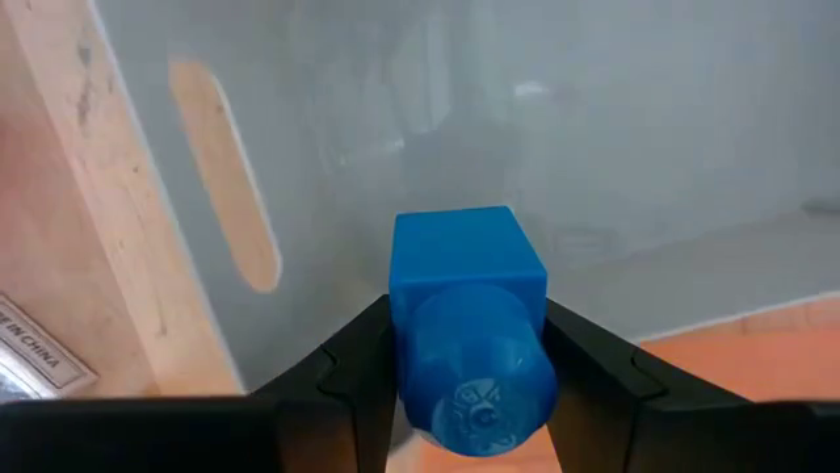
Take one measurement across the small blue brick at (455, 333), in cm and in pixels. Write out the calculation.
True size: about 2.9 cm
Endpoints: (395, 340), (542, 325)
Size in pixels = sqrt((542 - 395)^2 + (340 - 325)^2) = 148 px
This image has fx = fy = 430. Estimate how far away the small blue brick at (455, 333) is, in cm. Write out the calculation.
Depth = focal length * true size / size in pixels = 430 * 2.9 / 148 = 8.4 cm
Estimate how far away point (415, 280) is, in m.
0.083
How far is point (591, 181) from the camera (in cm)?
15.0
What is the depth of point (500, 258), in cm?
8.7
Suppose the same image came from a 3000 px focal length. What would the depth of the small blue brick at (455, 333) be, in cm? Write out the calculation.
Depth = focal length * true size / size in pixels = 3000 * 2.9 / 148 = 58.8 cm
